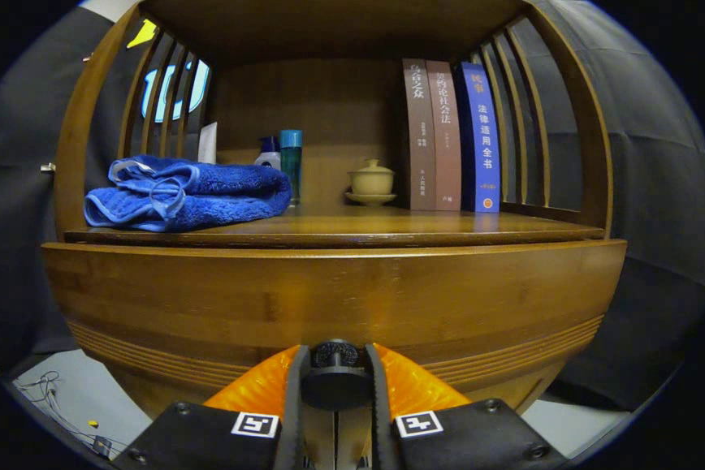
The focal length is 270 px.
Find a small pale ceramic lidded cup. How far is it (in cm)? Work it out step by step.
Pixel: (371, 178)
Endpoints: (350, 183), (393, 183)
Apparent span = 393 − 350 = 43 px
Real span ≈ 6.8 cm
Distance from the camera = focal length × real span / apparent span = 270 × 6.8 / 43 = 42.7 cm
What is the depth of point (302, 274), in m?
0.145
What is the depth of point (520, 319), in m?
0.154
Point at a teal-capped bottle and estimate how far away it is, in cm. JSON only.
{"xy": [290, 162], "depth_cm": 40.5}
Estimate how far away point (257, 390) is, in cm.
9.1
